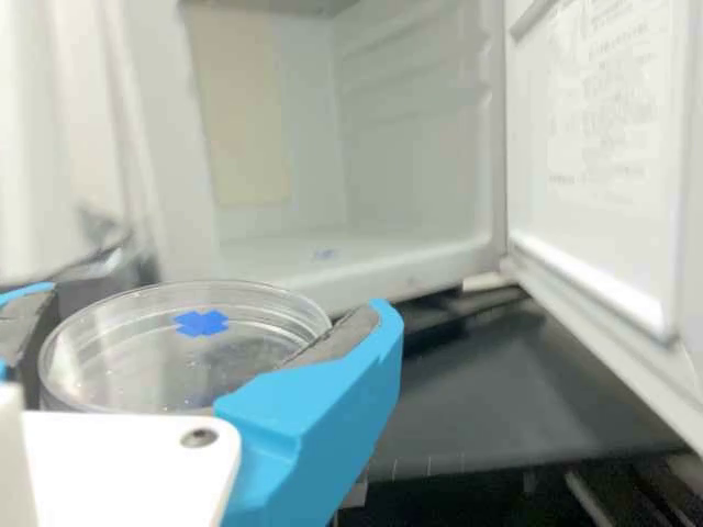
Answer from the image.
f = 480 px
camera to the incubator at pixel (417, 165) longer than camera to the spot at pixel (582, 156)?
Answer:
yes
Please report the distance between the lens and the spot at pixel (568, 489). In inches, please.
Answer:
~9.9 in
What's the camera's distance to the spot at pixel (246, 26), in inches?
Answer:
~24.6 in
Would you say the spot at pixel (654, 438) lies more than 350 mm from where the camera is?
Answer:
no
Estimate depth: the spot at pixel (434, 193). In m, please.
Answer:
~0.549 m
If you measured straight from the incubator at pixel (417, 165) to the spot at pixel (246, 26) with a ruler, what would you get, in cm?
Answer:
~29.3 cm
